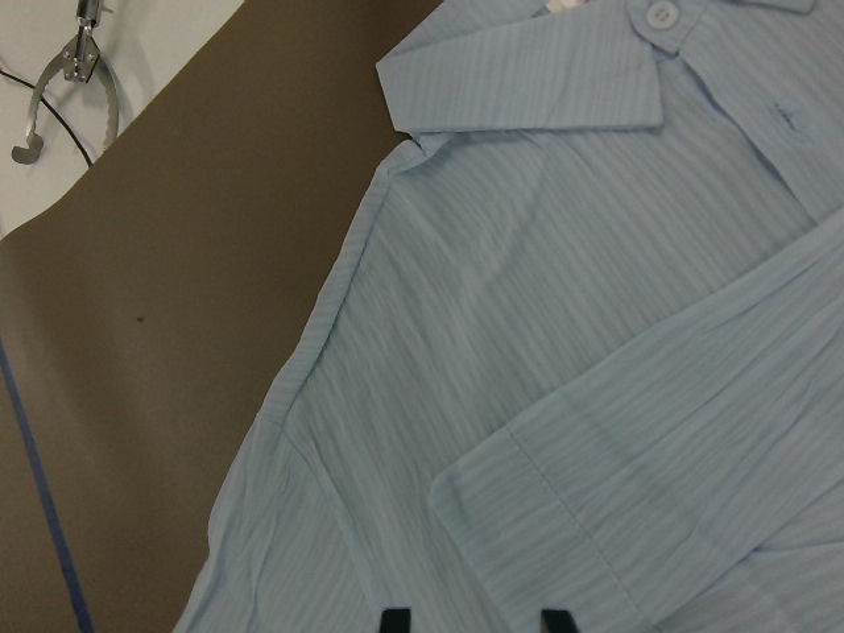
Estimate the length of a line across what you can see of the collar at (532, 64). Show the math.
Physical span ≈ 13.1 cm
Opposite edges: (377, 69), (656, 61)
Span in the image = √((656 - 377)² + (69 - 61)²) = 279 px
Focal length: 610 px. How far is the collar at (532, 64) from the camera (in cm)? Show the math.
Depth = focal length · physical span / span in the image = 610 · 13.1 / 279 = 28.6 cm
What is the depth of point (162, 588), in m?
0.328
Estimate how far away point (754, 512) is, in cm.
21.5
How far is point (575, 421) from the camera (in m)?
0.246
